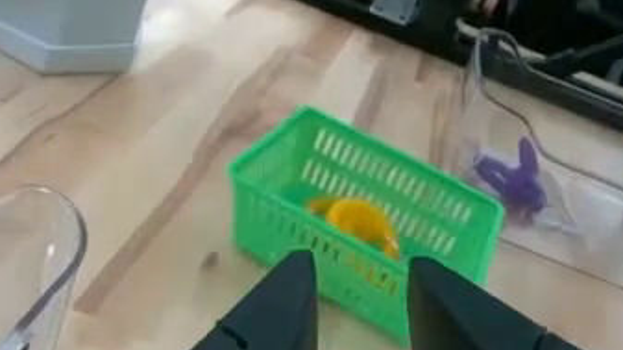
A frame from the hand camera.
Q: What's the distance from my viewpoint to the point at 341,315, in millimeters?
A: I'd say 335 mm.
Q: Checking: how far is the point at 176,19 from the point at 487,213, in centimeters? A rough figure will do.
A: 34 cm
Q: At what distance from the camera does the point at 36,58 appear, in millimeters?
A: Roughly 430 mm from the viewpoint.
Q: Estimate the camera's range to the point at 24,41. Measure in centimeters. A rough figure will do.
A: 43 cm or so.
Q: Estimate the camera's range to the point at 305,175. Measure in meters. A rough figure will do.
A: 0.40 m or so.
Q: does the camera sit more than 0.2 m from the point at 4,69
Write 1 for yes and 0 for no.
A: 1
